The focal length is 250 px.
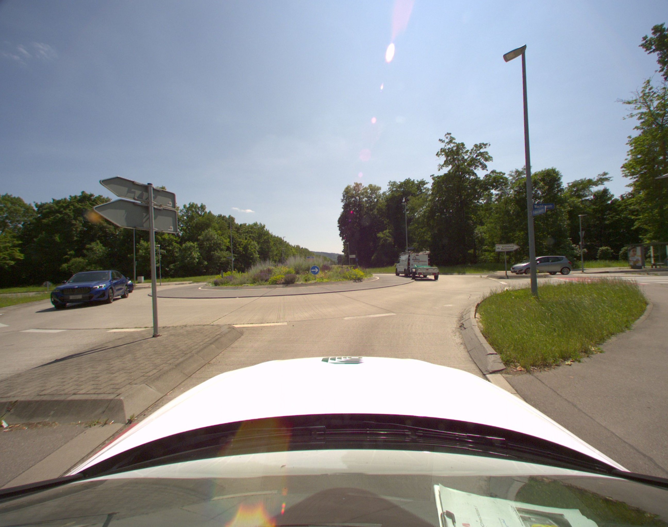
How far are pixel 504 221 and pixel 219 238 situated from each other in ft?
172

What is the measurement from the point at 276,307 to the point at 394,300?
436 cm

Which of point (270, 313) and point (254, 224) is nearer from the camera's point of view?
point (270, 313)

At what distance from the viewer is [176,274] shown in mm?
46672

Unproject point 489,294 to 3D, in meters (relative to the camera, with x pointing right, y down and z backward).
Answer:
(4.80, 1.02, -7.95)

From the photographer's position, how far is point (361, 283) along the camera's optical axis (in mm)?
15881

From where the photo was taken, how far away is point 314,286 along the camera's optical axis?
1479cm

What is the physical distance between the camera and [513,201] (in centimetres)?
3807

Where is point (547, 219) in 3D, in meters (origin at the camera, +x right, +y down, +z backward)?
(25.67, -5.11, -30.77)

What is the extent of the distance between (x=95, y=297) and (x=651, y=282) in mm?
27334

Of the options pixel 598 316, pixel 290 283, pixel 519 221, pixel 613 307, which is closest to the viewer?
pixel 598 316

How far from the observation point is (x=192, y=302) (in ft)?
35.9

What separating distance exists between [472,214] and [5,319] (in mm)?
47633

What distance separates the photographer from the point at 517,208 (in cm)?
3212

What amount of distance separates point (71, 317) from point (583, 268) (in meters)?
39.3

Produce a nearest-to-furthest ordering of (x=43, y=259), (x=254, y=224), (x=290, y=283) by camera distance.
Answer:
(x=290, y=283) → (x=43, y=259) → (x=254, y=224)

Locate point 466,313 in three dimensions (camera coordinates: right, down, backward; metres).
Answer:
(3.34, 1.33, -6.53)

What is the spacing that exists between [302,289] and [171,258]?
45766mm

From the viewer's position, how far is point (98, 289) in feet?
37.6

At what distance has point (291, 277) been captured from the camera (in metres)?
15.0

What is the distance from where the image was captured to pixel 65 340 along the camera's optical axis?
18.7ft

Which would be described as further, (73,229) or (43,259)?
(43,259)

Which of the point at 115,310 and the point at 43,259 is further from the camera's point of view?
the point at 43,259
